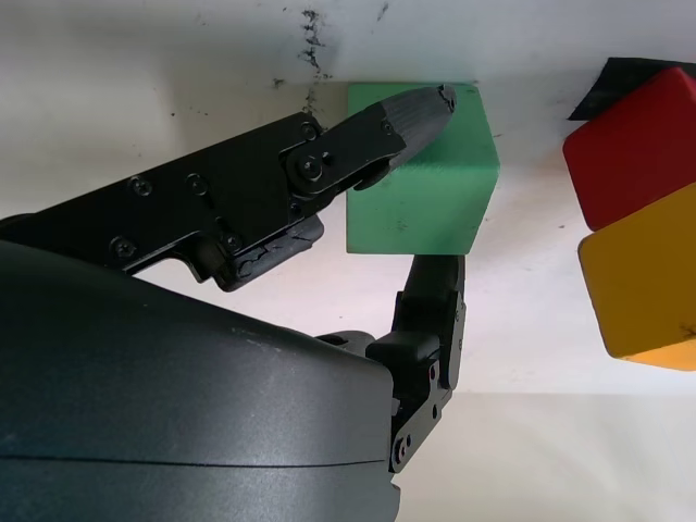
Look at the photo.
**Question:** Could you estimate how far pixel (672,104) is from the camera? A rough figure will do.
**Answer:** 14cm

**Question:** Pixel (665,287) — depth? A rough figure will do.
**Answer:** 13cm

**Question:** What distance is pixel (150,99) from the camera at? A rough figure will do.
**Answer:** 16cm

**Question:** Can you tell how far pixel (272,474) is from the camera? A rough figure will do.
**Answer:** 7cm

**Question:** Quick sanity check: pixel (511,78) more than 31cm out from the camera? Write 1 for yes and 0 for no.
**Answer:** 0

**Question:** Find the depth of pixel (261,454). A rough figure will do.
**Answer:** 7cm

